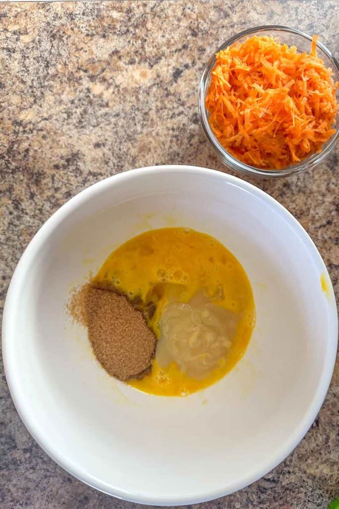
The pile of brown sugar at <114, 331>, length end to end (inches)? 3.1 in
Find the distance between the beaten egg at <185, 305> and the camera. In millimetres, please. 523 mm
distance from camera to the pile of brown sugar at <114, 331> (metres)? 0.499 m
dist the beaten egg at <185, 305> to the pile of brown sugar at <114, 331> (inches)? 2.3 in
